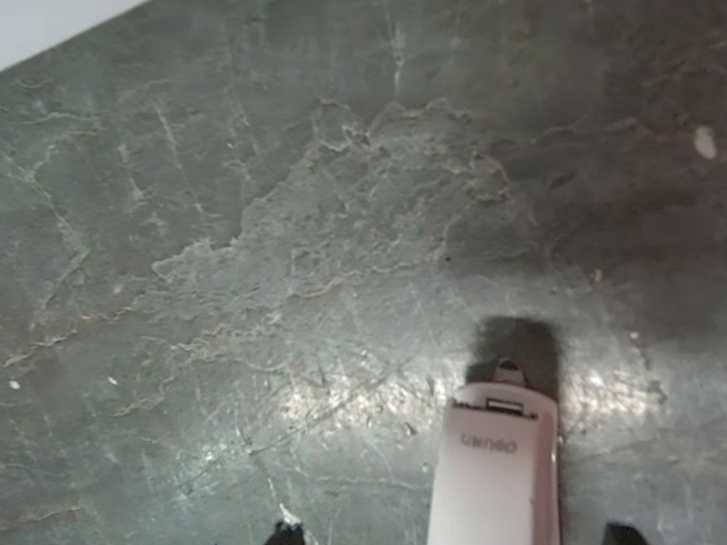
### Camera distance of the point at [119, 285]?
17.6cm

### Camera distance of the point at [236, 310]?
16.3cm

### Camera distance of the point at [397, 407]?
15.3cm

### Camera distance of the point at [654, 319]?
12.1cm

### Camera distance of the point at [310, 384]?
16.1cm

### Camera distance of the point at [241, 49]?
14.0cm

